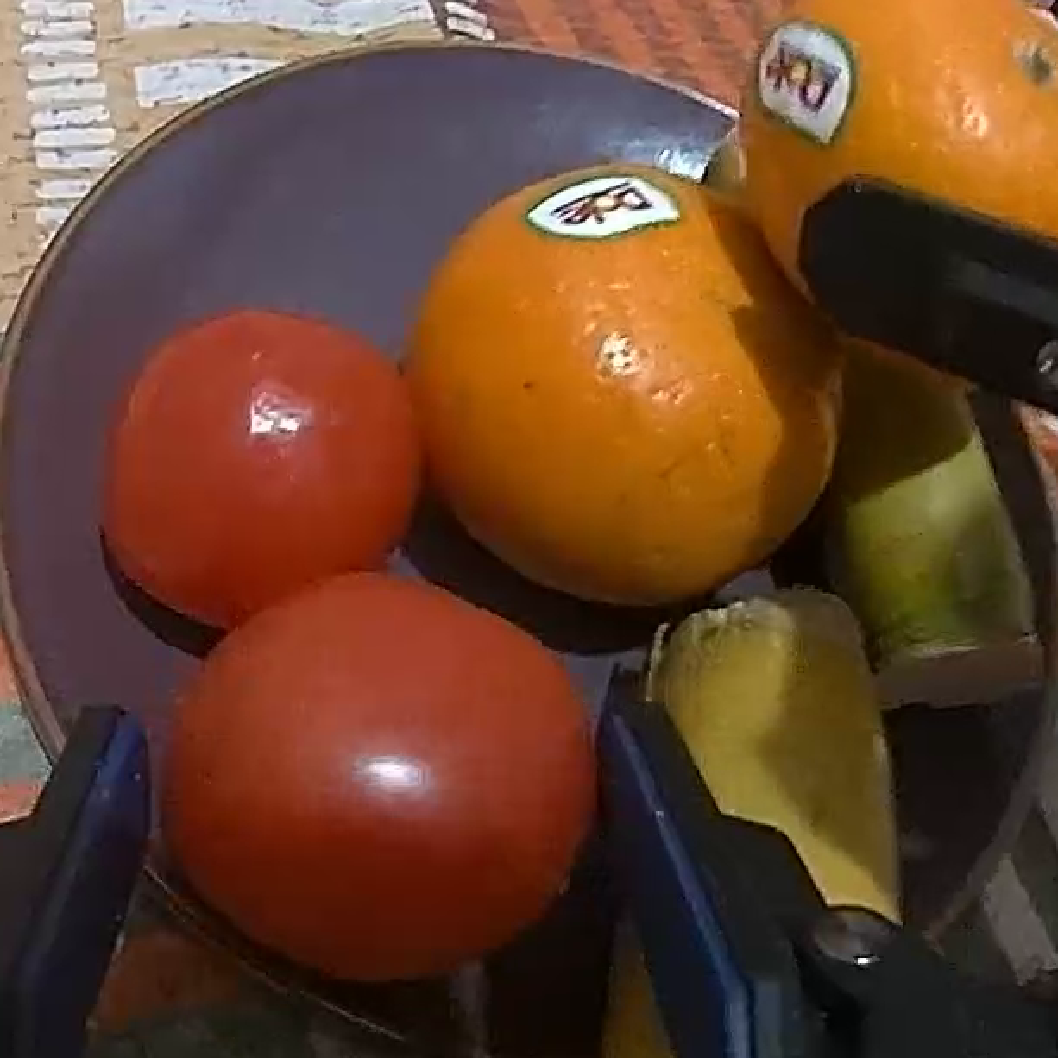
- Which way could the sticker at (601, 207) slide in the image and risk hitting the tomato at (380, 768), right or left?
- Left.
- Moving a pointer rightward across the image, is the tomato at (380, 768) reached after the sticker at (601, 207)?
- No.
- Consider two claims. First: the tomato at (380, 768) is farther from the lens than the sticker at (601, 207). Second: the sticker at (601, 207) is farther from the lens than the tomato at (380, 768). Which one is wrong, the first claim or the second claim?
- The first claim.
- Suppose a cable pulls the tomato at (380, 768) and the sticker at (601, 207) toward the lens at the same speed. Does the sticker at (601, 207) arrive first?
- No.
